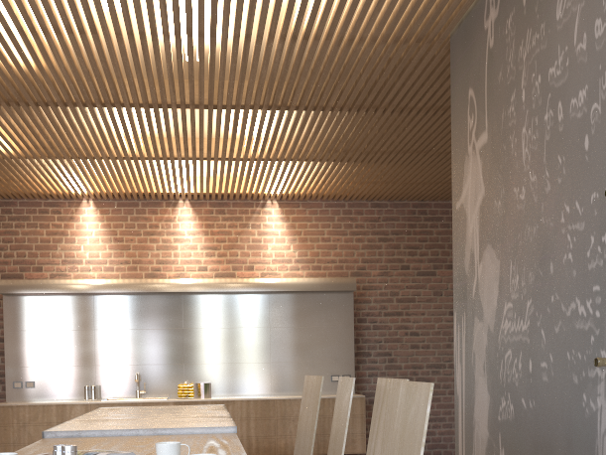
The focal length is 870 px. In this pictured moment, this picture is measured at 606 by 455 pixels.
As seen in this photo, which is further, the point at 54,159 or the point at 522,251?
the point at 54,159

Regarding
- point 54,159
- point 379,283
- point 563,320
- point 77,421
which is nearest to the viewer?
point 563,320

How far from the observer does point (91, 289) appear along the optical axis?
32.6 feet

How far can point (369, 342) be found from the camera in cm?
1085

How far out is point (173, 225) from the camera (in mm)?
10799

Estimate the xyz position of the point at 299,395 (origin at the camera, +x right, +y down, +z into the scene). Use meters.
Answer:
(-0.05, 1.93, 9.92)

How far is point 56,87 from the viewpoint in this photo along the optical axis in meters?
6.66

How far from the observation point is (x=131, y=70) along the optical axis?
20.8 ft

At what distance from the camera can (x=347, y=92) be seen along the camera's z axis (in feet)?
22.4

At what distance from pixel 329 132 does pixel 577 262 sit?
14.6 ft

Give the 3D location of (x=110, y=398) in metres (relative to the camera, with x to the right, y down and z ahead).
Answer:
(-2.22, 1.95, 9.87)

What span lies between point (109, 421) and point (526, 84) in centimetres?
297

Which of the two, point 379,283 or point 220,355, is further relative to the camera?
point 379,283

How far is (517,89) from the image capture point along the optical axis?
4.56 meters

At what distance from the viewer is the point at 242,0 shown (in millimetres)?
5154

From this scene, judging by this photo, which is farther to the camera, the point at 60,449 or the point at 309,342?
the point at 309,342

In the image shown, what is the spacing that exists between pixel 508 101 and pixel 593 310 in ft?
4.88

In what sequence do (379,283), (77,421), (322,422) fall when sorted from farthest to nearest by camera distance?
(379,283)
(322,422)
(77,421)

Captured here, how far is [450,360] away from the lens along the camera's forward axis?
35.9 feet

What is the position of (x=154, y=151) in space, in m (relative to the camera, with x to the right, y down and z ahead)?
(-1.40, -0.69, 8.47)

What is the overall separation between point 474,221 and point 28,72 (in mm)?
3314

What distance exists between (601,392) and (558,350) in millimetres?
455

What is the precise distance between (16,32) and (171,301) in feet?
16.4
